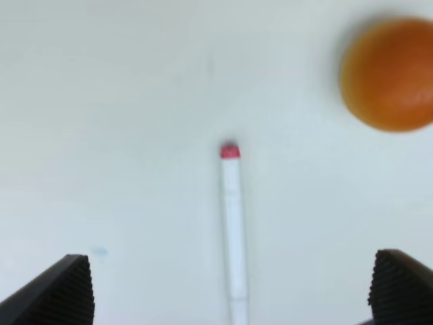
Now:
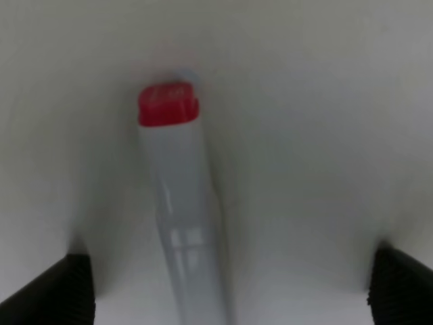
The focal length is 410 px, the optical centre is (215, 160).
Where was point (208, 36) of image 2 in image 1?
[245, 125]
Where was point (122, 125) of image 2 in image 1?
[212, 154]
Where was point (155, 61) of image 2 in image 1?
[227, 132]
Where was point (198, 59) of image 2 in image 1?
[242, 132]
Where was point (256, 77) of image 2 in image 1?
[261, 138]
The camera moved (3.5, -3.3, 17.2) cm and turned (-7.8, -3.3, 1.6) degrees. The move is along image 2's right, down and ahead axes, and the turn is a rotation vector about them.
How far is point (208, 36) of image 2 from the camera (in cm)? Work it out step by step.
Match in image 1: (245, 125)
Lens distortion: small
Without the rotation = (245, 125) rotated by (7.8, 3.3, -1.6) degrees = (268, 66)
Shift in x = 268 - 208 = 60 px
Pixels from centre = 268 - 215 = 53 px
Depth = (focal length × move right - pixels from centre × move ahead) / shift = (410 × 3.5 - 53 × 17.2) / 60 = (1435 - 911.6) / 60 = 523.4 / 60 = 8.7 cm
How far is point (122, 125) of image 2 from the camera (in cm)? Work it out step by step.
Match in image 1: (212, 154)
Lens distortion: small
Without the rotation = (212, 154) rotated by (7.8, 3.3, -1.6) degrees = (235, 97)
Shift in x = 235 - 122 = 113 px
Pixels from centre = 235 - 215 = 20 px
Depth = (focal length × move right - pixels from centre × move ahead) / shift = (410 × 3.5 - 20 × 17.2) / 113 = (1435 - 344) / 113 = 1091 / 113 = 9.7 cm
